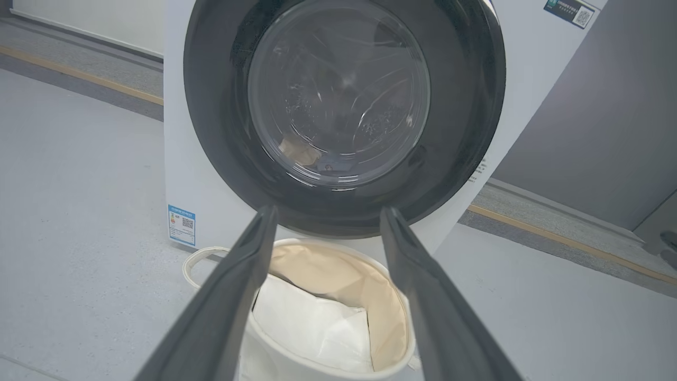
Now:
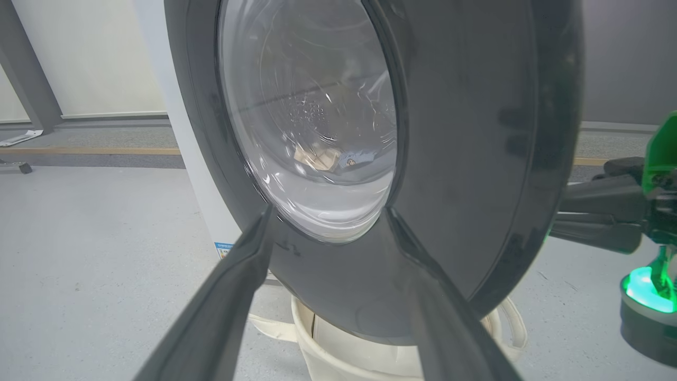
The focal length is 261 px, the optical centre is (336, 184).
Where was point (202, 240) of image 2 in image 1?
[149, 197]
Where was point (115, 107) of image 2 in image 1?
[82, 23]
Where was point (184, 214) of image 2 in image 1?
[133, 164]
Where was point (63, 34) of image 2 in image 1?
out of view
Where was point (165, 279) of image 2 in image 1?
[98, 228]
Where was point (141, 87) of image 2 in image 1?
[120, 12]
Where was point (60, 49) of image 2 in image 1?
out of view
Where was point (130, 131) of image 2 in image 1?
[91, 55]
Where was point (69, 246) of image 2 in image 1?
out of view
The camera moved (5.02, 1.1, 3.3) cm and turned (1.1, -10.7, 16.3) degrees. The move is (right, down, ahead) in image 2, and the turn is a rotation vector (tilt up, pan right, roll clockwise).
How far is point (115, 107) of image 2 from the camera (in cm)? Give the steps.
Same point in image 1: (82, 23)
Lens distortion: too large to triangulate
Estimated depth ≈ 141.8 cm
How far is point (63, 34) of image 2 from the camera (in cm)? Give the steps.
Same point in image 1: out of view, so can't triangulate
Estimated depth ≈ 121.5 cm
